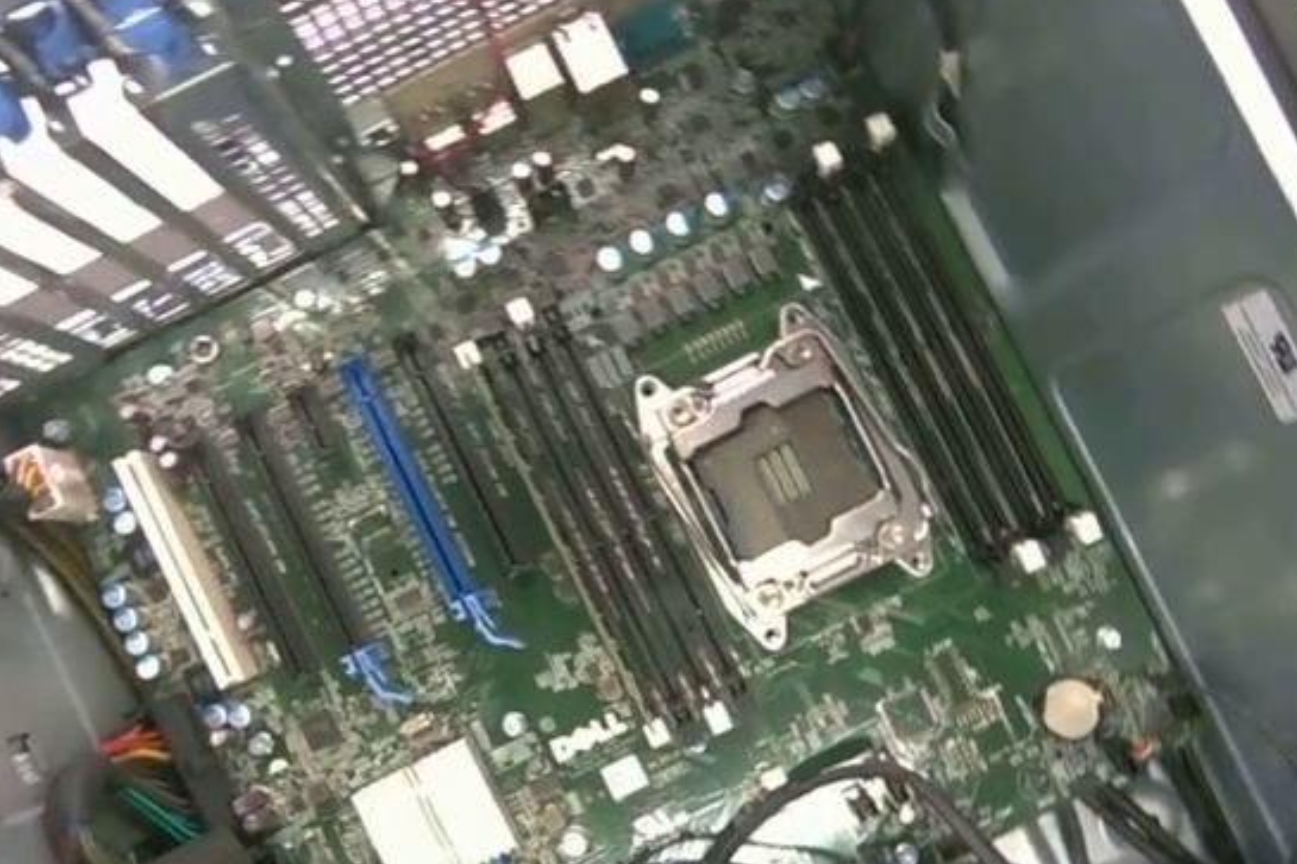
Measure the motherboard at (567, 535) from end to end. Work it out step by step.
Real size ≈ 30.7 cm
Edge pixels: (197, 717), (1001, 323)
Apparent size = √((1001 − 197)² + (717 − 323)²) = 895 px
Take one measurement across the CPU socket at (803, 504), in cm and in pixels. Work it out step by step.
Real size ≈ 8.3 cm
Edge pixels: (733, 365), (844, 583)
Apparent size = √((844 − 733)² + (583 − 365)²) = 245 px
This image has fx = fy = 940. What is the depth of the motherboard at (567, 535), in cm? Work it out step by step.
Distance = focal length × real size ÷ apparent size = 940 × 30.7 ÷ 895 = 32.2 cm
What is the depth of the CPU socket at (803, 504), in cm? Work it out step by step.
Distance = focal length × real size ÷ apparent size = 940 × 8.3 ÷ 245 = 31.8 cm
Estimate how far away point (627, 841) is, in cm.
32.1
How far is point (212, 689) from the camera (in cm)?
32.2
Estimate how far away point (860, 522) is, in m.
0.317
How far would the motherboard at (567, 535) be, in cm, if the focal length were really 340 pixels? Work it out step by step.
Distance = focal length × real size ÷ apparent size = 340 × 30.7 ÷ 895 = 11.7 cm
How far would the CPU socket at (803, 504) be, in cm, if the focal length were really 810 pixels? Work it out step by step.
Distance = focal length × real size ÷ apparent size = 810 × 8.3 ÷ 245 = 27.4 cm
